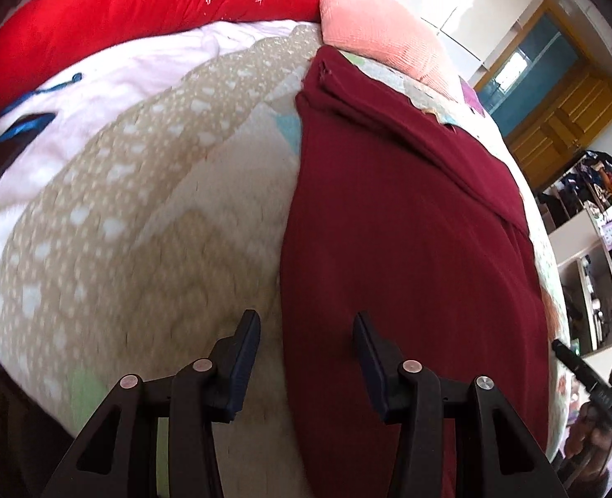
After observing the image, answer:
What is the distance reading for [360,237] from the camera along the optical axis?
0.538 feet

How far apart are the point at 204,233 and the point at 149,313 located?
53 millimetres

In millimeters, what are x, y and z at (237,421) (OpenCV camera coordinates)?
(-33, 84, 101)

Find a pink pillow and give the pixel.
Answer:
(374, 23)

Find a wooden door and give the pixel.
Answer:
(565, 107)

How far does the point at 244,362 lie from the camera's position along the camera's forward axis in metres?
0.085

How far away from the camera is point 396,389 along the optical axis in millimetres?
68

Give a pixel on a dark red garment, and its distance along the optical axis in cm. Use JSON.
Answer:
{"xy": [399, 235], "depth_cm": 17.5}

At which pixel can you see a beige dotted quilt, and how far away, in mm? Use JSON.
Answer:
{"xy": [114, 202], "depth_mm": 118}

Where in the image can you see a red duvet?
(101, 31)

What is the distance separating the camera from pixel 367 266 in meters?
0.155

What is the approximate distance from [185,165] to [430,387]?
0.175m

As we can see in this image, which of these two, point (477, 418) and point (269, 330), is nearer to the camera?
point (477, 418)

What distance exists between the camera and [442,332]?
146 mm

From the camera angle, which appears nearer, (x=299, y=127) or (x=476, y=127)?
(x=299, y=127)

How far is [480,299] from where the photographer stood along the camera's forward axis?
0.557ft

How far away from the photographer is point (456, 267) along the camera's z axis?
0.581ft

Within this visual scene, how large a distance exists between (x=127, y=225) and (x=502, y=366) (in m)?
0.281

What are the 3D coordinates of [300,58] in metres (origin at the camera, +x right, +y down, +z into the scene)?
(-0.009, -0.295, 0.317)

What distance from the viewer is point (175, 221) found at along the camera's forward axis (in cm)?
12.9

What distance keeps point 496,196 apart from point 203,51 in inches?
17.21

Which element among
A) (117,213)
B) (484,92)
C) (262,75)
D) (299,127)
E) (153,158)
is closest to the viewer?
(117,213)
